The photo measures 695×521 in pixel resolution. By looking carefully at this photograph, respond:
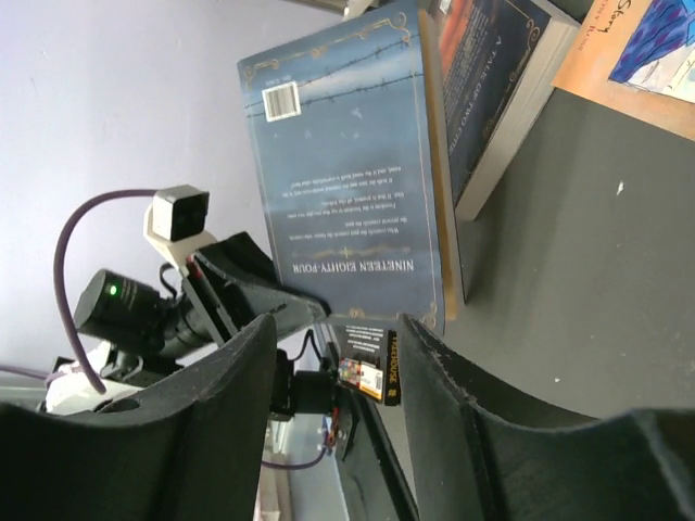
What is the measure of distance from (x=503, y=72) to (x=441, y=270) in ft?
0.444

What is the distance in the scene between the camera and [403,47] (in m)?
0.252

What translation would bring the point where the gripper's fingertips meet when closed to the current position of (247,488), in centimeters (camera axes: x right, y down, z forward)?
(-2.0, 3.3, -4.8)

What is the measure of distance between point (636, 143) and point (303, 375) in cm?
51.6

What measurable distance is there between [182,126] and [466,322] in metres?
0.634

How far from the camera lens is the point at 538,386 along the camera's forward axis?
24.7 cm

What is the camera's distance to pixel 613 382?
0.653 feet

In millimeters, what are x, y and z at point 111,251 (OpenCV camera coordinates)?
(-445, -24, 797)

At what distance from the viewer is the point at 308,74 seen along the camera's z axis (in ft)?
0.952

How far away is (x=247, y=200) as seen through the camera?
0.818 m

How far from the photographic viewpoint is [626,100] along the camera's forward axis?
0.663 feet

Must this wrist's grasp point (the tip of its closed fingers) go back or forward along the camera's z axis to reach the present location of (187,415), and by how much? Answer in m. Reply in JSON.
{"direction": "back", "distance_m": 0.083}

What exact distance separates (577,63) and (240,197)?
0.667 meters

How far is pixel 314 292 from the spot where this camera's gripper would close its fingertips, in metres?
0.187

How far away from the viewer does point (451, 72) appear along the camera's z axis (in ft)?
1.152

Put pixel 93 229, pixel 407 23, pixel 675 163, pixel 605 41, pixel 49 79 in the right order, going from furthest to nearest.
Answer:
pixel 93 229, pixel 49 79, pixel 407 23, pixel 605 41, pixel 675 163

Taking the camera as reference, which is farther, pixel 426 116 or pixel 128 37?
pixel 128 37

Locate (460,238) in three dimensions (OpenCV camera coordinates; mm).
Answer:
(94, -21, 352)

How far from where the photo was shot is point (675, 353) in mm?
173

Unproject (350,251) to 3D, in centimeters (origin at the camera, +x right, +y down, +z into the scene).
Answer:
(0.2, -0.9, 30.7)

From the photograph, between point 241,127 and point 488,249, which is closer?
point 488,249

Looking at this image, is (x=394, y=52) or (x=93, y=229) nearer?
(x=394, y=52)

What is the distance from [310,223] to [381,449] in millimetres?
288

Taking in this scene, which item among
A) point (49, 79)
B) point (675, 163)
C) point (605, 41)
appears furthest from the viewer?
point (49, 79)

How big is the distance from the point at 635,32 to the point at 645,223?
0.304 feet

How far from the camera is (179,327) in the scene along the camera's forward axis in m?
0.392

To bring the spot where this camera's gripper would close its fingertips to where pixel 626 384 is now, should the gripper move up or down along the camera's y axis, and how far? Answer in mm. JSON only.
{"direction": "down", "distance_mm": 35}
